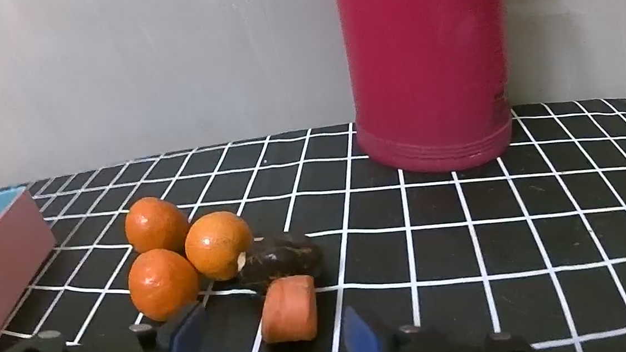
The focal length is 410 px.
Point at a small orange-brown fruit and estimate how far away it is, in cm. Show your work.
Position in the image: (162, 275)
Endpoints: (132, 301), (189, 262)
Size in pixels = sqrt((189 - 132)^2 + (301 - 262)^2) = 69 px
Real size: about 3.8 cm
Distance from the camera = focal length * real size / size in pixels = 410 * 3.8 / 69 = 22.6 cm
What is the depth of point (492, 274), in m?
0.198
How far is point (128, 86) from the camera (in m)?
0.432
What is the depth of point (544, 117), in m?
0.313
